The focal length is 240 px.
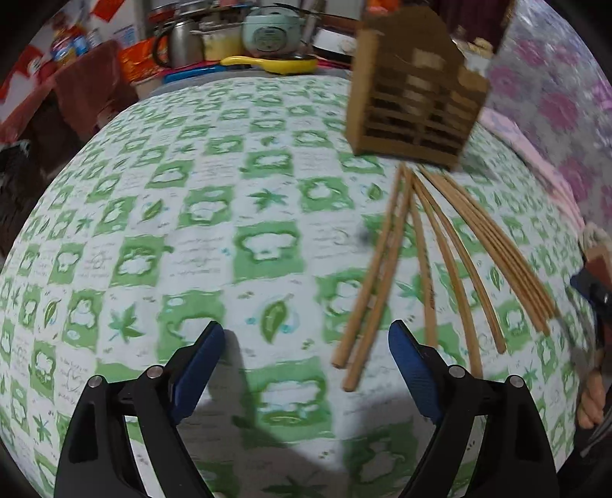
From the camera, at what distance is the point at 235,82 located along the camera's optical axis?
0.381 metres

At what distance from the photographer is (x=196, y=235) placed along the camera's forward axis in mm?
151

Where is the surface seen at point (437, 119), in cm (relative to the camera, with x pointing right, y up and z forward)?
(14.2, 15.3, 19.3)

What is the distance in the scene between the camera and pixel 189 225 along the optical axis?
15.6 cm

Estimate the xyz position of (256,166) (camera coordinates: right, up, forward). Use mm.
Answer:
(-46, 86, 200)

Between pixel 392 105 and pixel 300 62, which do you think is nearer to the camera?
pixel 392 105

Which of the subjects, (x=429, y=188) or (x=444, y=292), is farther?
(x=429, y=188)

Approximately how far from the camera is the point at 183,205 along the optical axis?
166 mm

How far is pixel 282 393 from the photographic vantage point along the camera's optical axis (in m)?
0.104

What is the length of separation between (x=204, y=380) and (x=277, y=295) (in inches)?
2.55

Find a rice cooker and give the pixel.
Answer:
[271,32]

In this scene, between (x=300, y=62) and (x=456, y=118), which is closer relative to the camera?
(x=456, y=118)

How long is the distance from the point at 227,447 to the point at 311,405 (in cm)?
4.9

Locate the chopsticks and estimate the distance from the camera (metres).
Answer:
[424,265], 0.157 metres

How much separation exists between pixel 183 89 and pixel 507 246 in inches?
26.06

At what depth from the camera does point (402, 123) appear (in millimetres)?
201

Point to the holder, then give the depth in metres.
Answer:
(413, 91), 0.168 metres

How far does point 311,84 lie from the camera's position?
38.3cm

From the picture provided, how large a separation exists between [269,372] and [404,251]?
0.123 meters

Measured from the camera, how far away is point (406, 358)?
93mm
